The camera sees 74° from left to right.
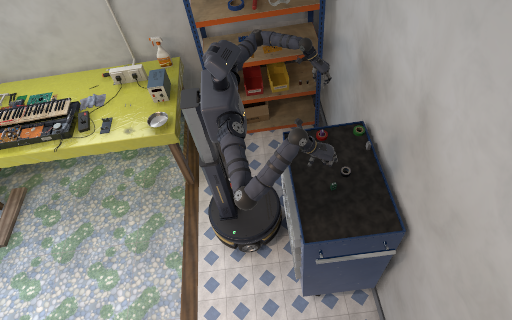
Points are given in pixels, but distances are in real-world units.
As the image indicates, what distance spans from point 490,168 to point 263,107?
2253 mm

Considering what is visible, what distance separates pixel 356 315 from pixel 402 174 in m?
1.17

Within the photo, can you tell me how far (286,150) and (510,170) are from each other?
64.6cm

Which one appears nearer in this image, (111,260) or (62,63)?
(111,260)

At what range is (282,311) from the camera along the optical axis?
2.29 m

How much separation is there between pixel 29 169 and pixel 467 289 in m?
3.60

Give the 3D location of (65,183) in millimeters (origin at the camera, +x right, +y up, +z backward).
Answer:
(-1742, -215, -3134)

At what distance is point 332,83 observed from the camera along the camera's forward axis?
2671 mm

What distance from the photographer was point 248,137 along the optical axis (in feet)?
10.58

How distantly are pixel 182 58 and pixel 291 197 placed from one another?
71.41 inches

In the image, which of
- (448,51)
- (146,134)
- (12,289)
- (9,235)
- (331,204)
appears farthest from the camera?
(9,235)

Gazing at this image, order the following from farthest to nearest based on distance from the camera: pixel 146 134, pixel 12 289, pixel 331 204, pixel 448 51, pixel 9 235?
1. pixel 9 235
2. pixel 12 289
3. pixel 146 134
4. pixel 331 204
5. pixel 448 51

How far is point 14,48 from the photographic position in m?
2.74

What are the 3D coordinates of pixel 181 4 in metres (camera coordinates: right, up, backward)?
(-0.560, 1.170, -2.578)

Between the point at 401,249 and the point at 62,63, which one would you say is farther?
the point at 62,63

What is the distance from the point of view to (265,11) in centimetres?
224.4

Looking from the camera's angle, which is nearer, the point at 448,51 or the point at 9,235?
the point at 448,51

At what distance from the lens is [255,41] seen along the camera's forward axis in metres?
1.92

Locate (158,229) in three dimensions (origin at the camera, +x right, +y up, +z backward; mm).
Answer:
(-782, -558, -2751)

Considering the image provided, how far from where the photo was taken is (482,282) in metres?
1.03

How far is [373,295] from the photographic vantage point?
2274 millimetres

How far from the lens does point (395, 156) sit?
5.185ft

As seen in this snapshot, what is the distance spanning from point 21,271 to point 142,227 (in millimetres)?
963
